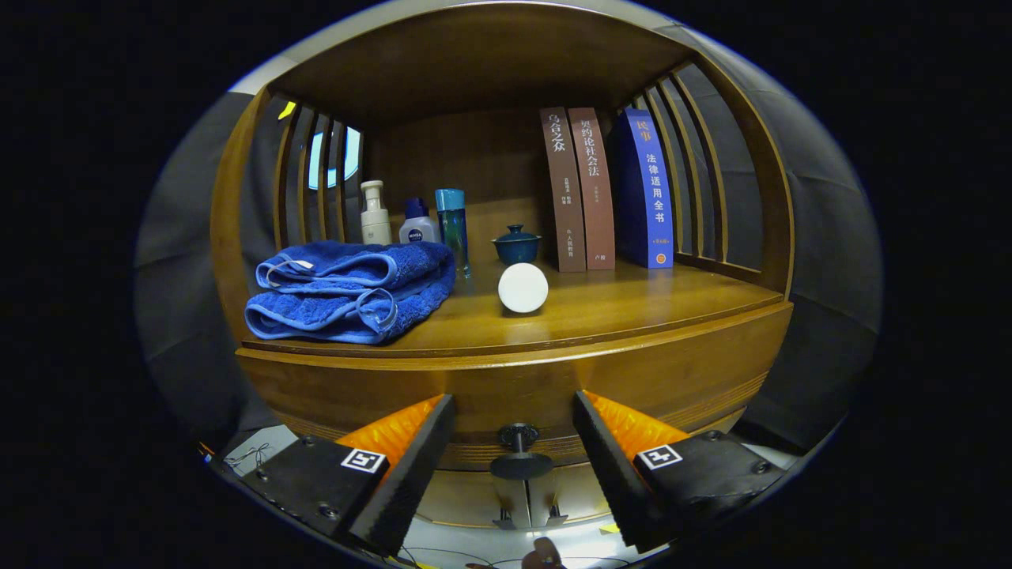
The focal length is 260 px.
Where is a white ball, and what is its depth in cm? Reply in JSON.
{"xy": [522, 281], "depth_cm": 18.4}
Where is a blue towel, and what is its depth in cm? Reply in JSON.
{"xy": [370, 281], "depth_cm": 16.5}
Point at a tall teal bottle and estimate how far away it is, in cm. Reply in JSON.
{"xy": [447, 196], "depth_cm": 31.7}
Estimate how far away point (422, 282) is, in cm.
22.2
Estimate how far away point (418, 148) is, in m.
0.405
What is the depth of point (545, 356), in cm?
13.2
